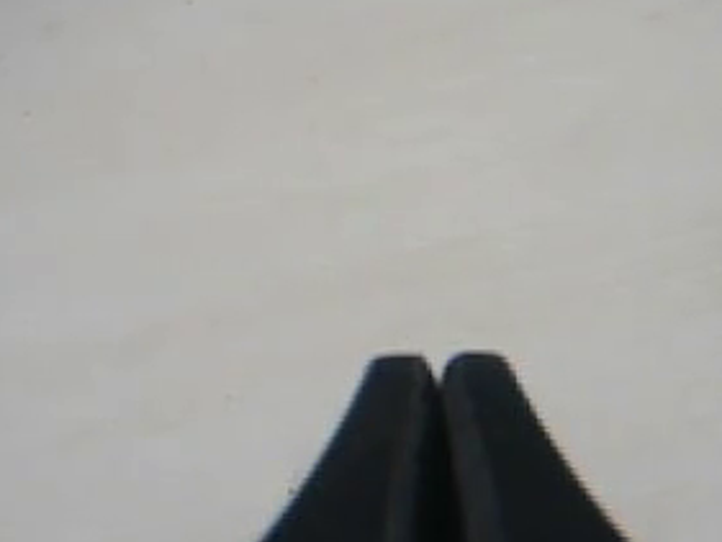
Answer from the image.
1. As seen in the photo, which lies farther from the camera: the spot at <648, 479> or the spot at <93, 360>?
The spot at <93, 360>, it's more distant.
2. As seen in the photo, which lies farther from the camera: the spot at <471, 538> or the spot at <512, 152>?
The spot at <512, 152>, it's more distant.
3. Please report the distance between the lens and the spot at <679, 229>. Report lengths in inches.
Roughly 16.2 inches from the viewpoint.
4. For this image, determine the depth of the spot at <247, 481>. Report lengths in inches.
I'd say 14.7 inches.
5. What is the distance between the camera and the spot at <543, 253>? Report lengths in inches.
The depth is 16.5 inches.
